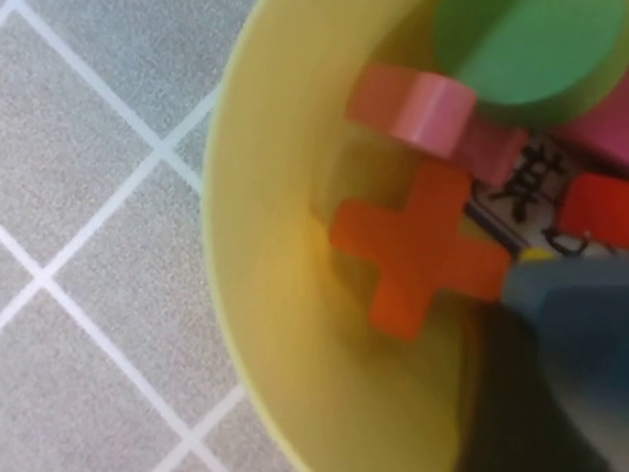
camera to the green disc at (533, 12) longer than camera to the surface at (264, 436)?
(A) No
(B) Yes
A
Can you estimate how far the surface at (287, 241) is from the orange cross at (418, 249)?
(A) 2.5 centimetres
(B) 1.3 centimetres
(C) 4.8 centimetres
A
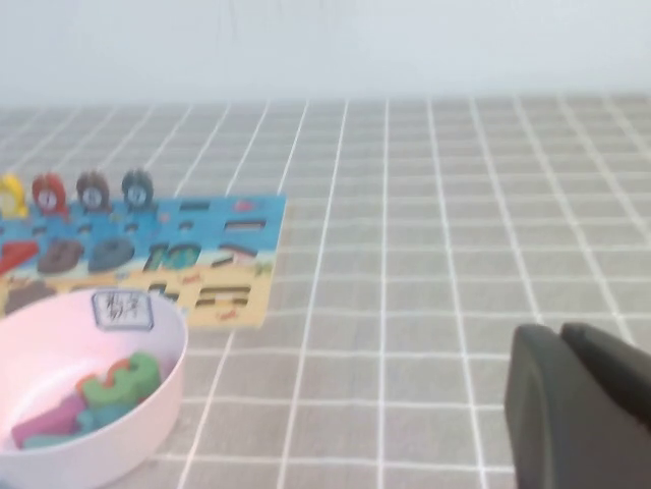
camera to the surface at (32, 201) longer than camera to the pink bowl at (154, 409)?
(A) No
(B) Yes
B
Can you estimate how far the surface at (205, 341) is from the pink bowl at (154, 409)?
(A) 30.2 centimetres
(B) 9.8 centimetres
(C) 5.6 centimetres
(D) 17.2 centimetres
B
